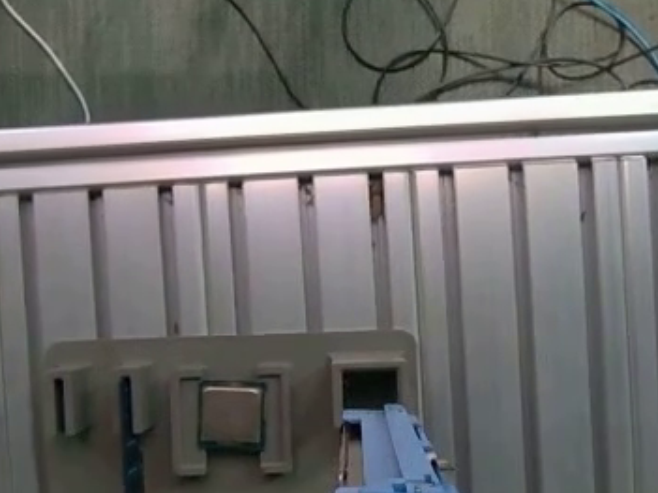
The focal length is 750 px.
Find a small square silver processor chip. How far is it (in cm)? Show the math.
Position in the image: (231, 407)
Edges: (231, 383), (231, 448)
Apparent size = 448 − 383 = 65 px
Physical size ≈ 3.6 cm
Distance from the camera = focal length × physical size ÷ apparent size = 750 × 3.6 ÷ 65 = 41.5 cm
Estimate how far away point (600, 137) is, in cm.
42.4
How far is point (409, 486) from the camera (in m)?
0.155
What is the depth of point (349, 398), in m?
0.400
